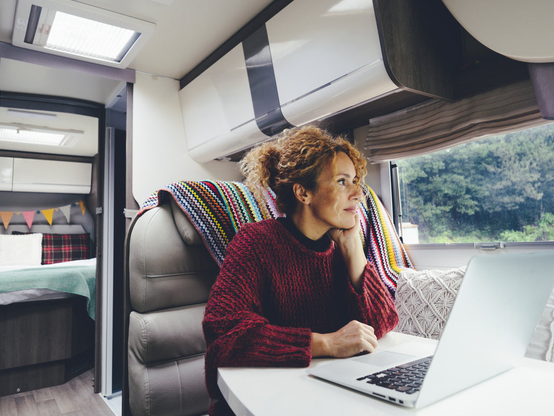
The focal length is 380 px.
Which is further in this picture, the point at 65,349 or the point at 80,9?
the point at 65,349

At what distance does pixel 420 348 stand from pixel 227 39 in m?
1.91

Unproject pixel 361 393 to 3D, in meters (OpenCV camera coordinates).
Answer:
(0.14, 0.31, 0.63)

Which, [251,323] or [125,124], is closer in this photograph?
[251,323]

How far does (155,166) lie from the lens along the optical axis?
8.12ft

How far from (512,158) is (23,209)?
449cm

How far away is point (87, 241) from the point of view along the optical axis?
416 cm

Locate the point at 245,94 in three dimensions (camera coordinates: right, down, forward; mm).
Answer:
(-173, -620, 2079)

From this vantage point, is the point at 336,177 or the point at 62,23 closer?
the point at 336,177

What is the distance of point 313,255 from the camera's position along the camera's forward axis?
1.15 metres

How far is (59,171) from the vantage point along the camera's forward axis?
395 cm

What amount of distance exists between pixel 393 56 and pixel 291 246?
0.81 metres

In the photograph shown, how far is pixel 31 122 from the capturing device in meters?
3.07

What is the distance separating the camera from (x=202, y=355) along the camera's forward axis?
1.60m

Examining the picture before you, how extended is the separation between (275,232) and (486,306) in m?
0.68

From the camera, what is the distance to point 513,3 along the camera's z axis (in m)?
1.21

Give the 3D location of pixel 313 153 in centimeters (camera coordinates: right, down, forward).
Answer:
(12, -18, 125)

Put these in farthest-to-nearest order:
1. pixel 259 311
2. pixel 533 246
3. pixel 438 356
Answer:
pixel 533 246 > pixel 259 311 > pixel 438 356

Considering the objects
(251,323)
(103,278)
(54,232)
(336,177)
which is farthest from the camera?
(54,232)

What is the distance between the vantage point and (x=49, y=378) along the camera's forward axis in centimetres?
305

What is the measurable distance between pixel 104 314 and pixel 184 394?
1490 millimetres

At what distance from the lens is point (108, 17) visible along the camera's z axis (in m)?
1.82

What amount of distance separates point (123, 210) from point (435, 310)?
2.09 meters
